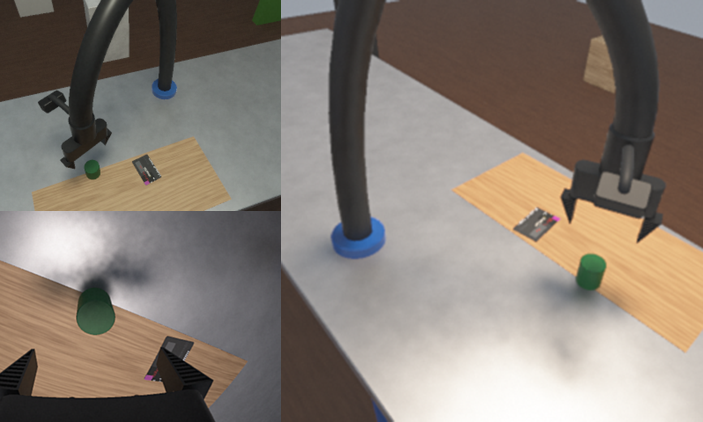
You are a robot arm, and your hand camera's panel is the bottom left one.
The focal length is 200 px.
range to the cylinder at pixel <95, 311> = 8.1in
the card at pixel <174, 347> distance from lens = 12.1in
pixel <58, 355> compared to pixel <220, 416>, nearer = pixel <58, 355>
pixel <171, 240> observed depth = 9.4in
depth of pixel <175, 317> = 11.3in
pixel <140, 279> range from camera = 9.8in
